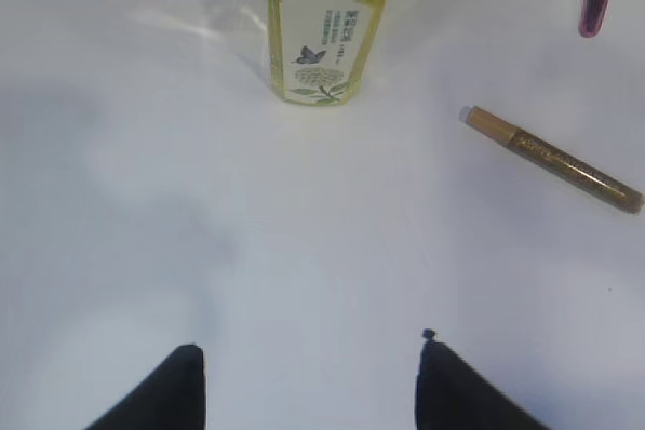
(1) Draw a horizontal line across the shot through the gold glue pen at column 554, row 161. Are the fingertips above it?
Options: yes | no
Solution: no
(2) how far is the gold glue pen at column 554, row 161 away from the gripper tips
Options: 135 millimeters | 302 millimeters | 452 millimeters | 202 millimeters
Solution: 302 millimeters
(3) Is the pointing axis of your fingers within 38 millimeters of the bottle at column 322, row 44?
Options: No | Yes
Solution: No
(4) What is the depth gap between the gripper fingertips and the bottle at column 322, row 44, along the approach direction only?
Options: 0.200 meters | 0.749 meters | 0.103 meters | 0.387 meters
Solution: 0.200 meters
